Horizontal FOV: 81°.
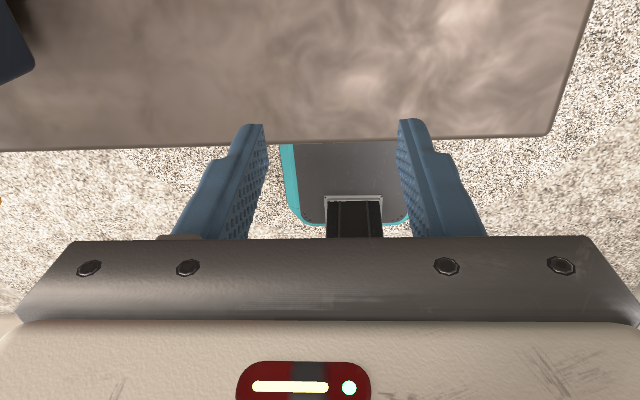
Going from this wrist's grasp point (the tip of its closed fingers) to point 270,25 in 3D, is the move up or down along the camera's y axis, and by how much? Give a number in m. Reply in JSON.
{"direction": "up", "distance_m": 0.133}

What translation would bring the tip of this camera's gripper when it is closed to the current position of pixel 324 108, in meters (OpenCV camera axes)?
(0.000, -0.069, 0.222)

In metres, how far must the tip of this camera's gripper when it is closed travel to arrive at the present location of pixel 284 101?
0.236

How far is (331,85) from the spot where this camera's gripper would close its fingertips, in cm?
22.5

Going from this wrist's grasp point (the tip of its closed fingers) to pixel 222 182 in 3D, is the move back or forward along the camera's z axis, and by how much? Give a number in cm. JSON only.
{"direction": "back", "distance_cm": 4.0}

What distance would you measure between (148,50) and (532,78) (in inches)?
14.48

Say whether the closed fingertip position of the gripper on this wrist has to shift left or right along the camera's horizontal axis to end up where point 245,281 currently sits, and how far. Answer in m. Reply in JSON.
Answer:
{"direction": "left", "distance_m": 0.019}

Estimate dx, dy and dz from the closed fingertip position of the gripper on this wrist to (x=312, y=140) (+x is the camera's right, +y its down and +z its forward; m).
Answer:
(-0.013, -0.040, 0.246)

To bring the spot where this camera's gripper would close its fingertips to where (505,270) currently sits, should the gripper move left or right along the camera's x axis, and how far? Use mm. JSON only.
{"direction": "right", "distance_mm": 30}

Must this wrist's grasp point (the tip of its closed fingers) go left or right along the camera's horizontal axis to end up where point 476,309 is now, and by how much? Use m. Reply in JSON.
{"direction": "right", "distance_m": 0.022}

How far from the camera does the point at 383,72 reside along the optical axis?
0.359 m

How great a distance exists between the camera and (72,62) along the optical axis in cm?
36.9

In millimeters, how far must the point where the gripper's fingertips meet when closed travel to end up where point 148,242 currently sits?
97

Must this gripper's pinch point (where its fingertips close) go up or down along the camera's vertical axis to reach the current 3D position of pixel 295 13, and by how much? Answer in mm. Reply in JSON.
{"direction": "up", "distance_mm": 141}

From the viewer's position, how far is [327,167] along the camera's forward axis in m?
1.105

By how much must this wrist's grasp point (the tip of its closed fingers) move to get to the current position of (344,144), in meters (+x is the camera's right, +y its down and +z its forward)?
(0.065, -0.132, 0.895)

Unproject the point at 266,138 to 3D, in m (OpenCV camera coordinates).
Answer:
(-0.058, -0.067, 0.408)

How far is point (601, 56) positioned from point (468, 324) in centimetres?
143.3

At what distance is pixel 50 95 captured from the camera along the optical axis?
1.284 feet

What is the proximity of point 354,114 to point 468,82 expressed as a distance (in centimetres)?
11.4
